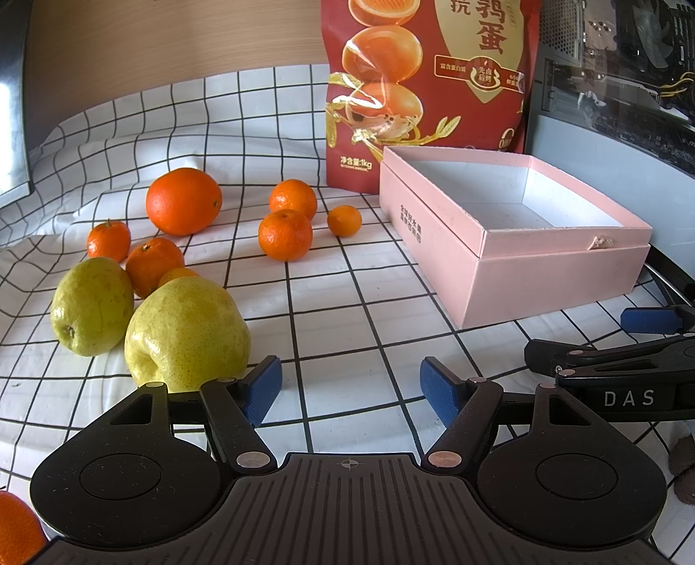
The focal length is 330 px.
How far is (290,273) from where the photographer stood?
0.799 ft

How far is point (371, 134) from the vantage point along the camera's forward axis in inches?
13.23

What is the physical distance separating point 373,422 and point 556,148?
0.394 metres

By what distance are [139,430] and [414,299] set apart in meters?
0.185

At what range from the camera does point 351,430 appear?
140 millimetres

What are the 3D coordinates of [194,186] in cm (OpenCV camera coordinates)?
(-14.4, -9.4, 27.0)

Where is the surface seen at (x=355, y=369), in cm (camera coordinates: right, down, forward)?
(0.4, 4.4, 17.0)

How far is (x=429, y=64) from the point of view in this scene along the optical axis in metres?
0.280

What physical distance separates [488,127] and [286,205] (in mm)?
244

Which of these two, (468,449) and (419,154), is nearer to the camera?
(468,449)

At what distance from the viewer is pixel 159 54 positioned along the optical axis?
29.4cm

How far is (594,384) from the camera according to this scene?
9.2cm

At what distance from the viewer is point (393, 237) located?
0.288 meters

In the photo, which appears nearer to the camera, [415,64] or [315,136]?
[415,64]

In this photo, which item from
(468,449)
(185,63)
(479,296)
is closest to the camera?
(468,449)

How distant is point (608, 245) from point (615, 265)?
1.14 inches

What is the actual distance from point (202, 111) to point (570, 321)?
1.536ft

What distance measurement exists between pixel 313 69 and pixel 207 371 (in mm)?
394

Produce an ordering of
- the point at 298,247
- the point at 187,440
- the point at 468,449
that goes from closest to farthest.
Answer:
1. the point at 468,449
2. the point at 187,440
3. the point at 298,247

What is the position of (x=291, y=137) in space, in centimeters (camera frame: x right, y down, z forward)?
(-7.6, -20.1, 40.1)

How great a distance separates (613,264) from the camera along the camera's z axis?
186mm

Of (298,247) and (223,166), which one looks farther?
(223,166)

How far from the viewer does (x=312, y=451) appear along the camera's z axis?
0.130 m
